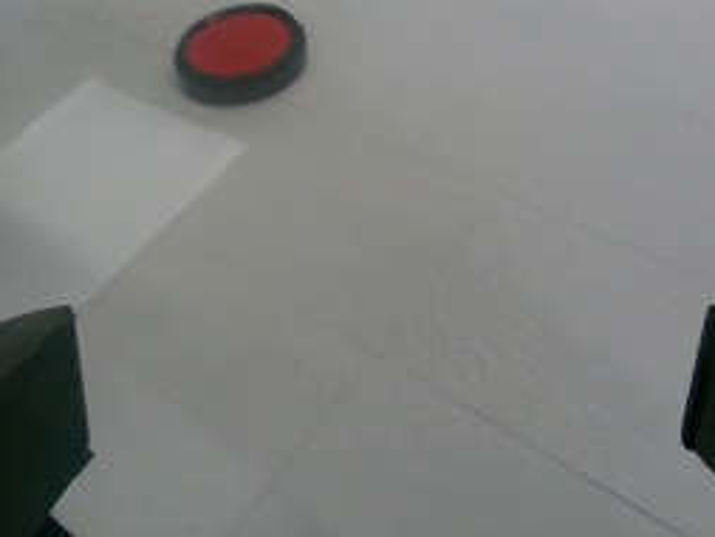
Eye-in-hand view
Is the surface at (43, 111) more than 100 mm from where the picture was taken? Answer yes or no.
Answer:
yes
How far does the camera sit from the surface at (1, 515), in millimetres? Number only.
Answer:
61
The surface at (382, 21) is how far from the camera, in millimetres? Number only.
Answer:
344
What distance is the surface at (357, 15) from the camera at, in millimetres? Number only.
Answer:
350
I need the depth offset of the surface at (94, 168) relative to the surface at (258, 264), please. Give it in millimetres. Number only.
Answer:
40
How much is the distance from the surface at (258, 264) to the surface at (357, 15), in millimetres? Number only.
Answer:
178
